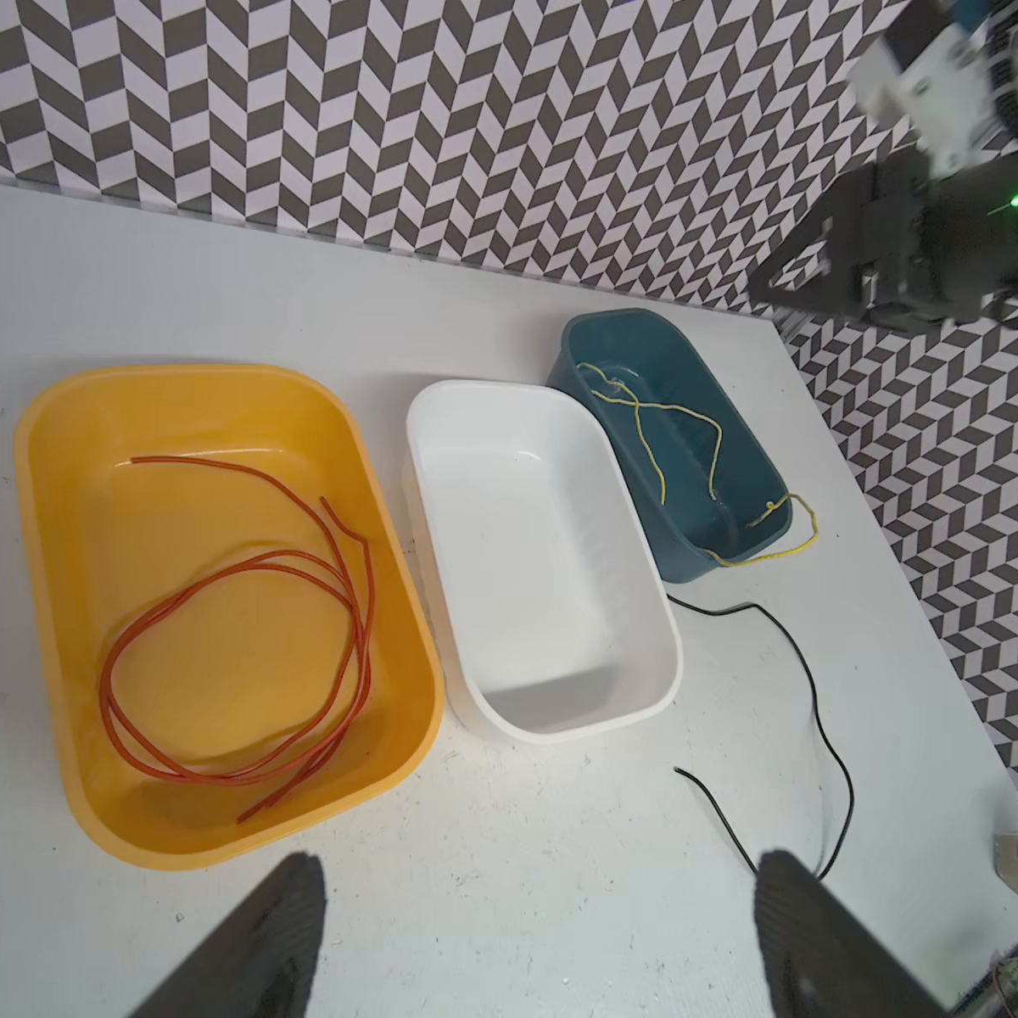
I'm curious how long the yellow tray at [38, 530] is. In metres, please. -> Probably 0.262m.
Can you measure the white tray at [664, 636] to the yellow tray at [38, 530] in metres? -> Close to 0.377m.
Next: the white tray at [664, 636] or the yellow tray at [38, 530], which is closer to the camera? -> Going with the yellow tray.
